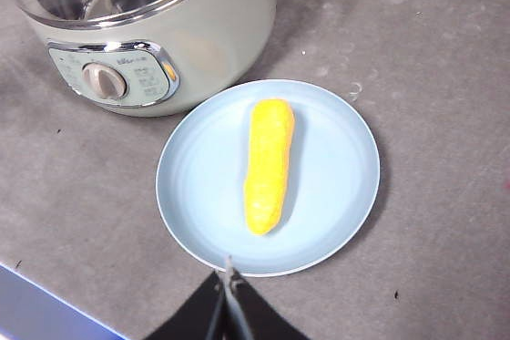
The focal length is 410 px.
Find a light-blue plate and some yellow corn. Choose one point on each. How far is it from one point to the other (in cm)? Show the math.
Light-blue plate: at (337, 174), depth ≈ 37.2 cm
Yellow corn: at (268, 164), depth ≈ 35.5 cm
Difference in the image plane ≈ 6.5 cm
Depth difference = 37.2 - 35.5 = 1.7 cm
Total distance = sqrt(difference in the image plane^2 + depth difference^2) = sqrt(6.5^2 + 1.7^2) = 6.7 cm
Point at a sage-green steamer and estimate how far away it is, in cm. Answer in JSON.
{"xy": [209, 46], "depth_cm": 37.0}
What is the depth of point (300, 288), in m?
0.338
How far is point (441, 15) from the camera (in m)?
0.432
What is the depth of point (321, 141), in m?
0.390
